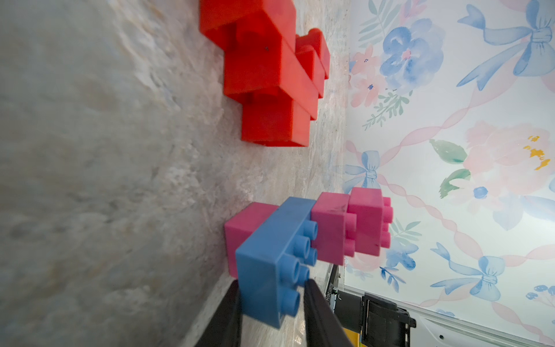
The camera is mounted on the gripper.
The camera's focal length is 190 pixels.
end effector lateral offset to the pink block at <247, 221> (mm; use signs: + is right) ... -14
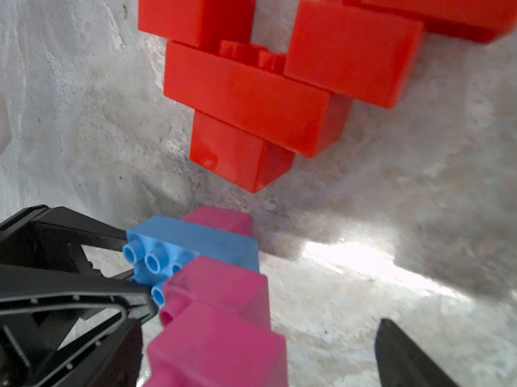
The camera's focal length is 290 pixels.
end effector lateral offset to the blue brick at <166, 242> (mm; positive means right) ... -44
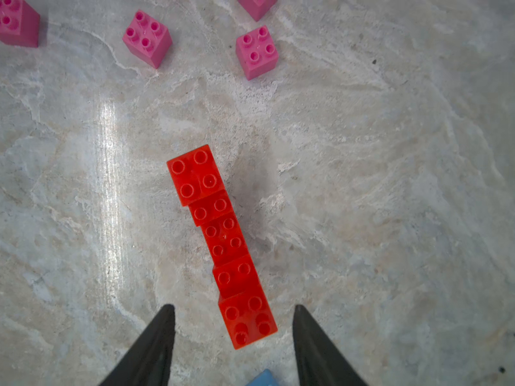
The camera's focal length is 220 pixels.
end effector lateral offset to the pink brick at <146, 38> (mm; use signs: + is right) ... -85
